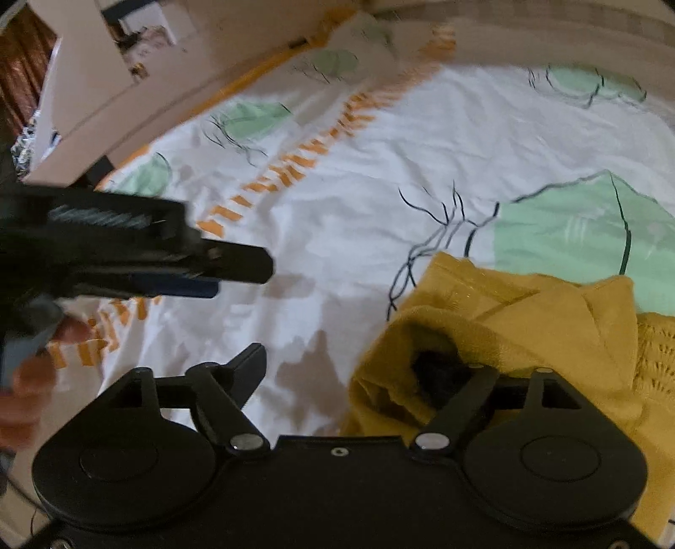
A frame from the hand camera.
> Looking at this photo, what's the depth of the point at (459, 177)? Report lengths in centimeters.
Depth: 30.5 cm.
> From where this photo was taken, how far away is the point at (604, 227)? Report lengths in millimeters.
Roughly 184 mm from the viewpoint.
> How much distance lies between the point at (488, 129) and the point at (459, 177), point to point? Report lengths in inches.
About 4.7 in.
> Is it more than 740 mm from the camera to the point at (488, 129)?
no
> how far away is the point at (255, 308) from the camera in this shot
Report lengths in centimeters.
It's 25.5 cm away.
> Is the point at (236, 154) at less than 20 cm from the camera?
no
